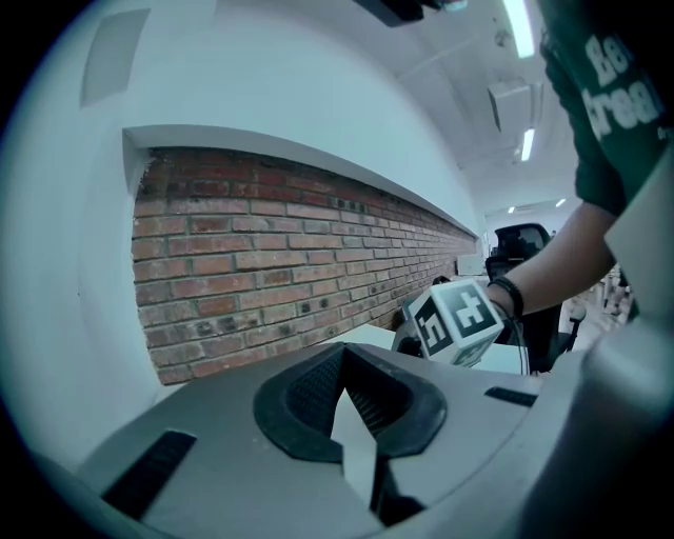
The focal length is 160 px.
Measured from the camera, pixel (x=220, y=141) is 30.9 cm away.
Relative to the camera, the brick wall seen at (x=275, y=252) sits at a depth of 49.4 cm.
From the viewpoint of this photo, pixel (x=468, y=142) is 198.6 cm away.
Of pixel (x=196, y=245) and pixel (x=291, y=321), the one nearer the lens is pixel (x=196, y=245).
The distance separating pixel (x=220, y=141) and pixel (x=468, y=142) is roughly 372.6 cm.
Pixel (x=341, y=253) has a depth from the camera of 66.2 cm.
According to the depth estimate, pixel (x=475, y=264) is 160.4 cm from the camera.
